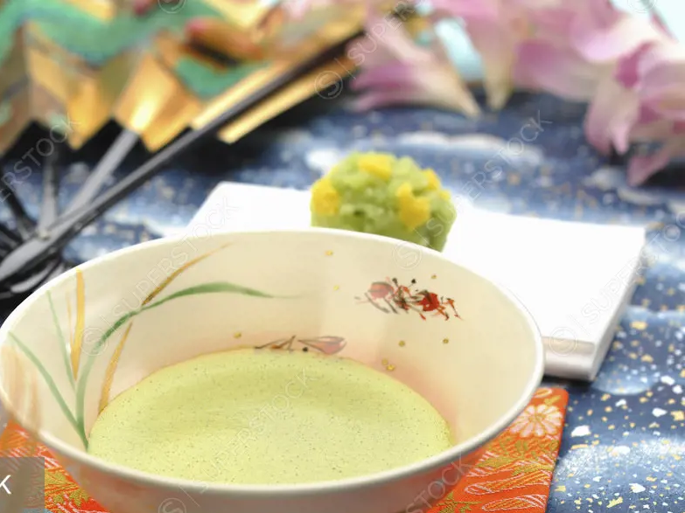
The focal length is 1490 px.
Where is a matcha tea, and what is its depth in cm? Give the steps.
Pixel: (268, 419)
Edge pixels: (95, 424), (443, 419)
Apparent span = √((443 - 95)² + (424 - 419)²) = 348 px
Physical span ≈ 8.2 cm
Distance = focal length × physical span / apparent span = 1490 × 8.2 / 348 = 35.1 cm
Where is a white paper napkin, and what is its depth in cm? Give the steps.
Pixel: (505, 254)
Edge pixels: (211, 193), (631, 297)
Apparent span = √((631 - 211)² + (297 - 193)²) = 433 px
Physical span ≈ 12.9 cm
Distance = focal length × physical span / apparent span = 1490 × 12.9 / 433 = 44.4 cm
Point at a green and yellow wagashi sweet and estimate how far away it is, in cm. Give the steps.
Pixel: (385, 199)
Edge pixels: (311, 187), (455, 212)
Apparent span = √((455 - 311)² + (212 - 187)²) = 146 px
Physical span ≈ 4.0 cm
Distance = focal length × physical span / apparent span = 1490 × 4.0 / 146 = 40.8 cm
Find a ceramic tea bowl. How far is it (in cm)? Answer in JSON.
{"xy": [283, 314], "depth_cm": 38.3}
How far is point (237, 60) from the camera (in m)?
0.560
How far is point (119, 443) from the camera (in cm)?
34.8
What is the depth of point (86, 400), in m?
0.354
